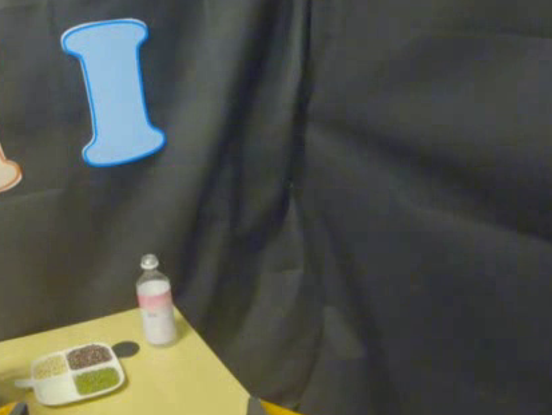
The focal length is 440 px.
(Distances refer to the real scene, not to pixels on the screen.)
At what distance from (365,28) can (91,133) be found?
0.610 meters

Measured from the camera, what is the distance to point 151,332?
0.780 meters

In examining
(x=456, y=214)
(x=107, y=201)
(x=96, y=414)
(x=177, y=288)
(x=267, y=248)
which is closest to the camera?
(x=96, y=414)

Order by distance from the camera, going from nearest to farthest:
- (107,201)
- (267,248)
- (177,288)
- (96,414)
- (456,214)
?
(96,414), (456,214), (107,201), (177,288), (267,248)

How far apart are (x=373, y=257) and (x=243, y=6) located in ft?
2.207

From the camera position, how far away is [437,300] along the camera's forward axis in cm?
79.4

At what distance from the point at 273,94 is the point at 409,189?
39.8cm

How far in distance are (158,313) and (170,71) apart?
1.827ft

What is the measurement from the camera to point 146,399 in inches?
24.94

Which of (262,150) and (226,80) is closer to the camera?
(226,80)

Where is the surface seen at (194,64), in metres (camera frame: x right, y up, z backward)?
(-0.157, 0.347, -0.864)

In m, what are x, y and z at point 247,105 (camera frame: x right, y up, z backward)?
(-0.054, 0.264, -0.960)

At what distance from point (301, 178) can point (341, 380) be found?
2.024ft

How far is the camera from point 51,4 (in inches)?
25.77

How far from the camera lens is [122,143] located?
0.804 meters

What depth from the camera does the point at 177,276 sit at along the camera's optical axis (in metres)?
0.944

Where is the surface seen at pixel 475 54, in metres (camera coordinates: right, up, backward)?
(0.357, 0.283, -0.627)

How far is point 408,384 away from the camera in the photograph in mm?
879

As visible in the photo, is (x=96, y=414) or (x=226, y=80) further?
(x=226, y=80)

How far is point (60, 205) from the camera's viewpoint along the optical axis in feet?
2.517

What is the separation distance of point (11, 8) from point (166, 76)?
0.354 meters

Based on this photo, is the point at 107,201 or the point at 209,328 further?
the point at 209,328

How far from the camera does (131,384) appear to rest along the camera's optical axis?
2.191ft
